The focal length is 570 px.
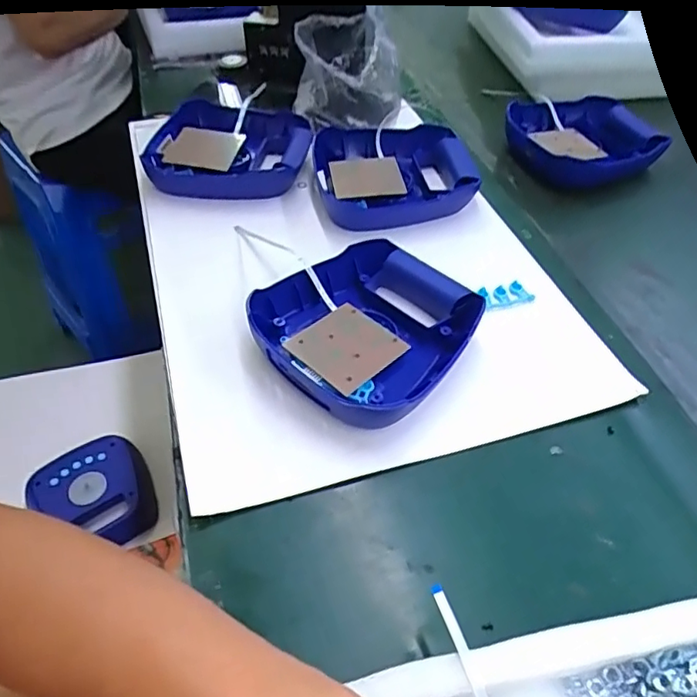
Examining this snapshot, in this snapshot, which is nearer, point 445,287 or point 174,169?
point 445,287

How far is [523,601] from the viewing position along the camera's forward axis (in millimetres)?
375

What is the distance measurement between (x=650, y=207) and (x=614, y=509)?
0.438 meters

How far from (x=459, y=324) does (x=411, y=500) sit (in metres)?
0.163

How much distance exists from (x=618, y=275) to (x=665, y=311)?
6.4 centimetres

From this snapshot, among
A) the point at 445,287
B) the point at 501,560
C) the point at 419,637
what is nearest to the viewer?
the point at 419,637

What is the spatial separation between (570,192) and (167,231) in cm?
50.5

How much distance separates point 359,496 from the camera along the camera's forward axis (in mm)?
417

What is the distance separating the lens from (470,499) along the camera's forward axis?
418mm

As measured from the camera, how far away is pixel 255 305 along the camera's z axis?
0.499 meters

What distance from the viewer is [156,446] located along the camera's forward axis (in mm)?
1143

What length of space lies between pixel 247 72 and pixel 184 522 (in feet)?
2.512

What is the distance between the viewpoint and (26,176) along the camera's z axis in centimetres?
111.5

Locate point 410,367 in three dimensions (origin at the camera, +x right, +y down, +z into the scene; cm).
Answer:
(5.3, 1.6, 49.1)

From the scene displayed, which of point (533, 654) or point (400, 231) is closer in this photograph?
point (533, 654)

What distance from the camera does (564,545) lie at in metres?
0.402

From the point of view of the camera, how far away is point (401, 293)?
54.2cm

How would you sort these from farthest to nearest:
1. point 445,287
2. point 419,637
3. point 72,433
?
point 72,433, point 445,287, point 419,637

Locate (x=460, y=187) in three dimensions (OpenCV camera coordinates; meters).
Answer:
(0.123, -0.176, 0.629)

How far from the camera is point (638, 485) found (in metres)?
0.429

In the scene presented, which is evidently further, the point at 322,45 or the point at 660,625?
the point at 322,45

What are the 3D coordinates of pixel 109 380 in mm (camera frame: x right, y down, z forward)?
(-433, 58, 1042)

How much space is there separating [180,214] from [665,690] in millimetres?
630
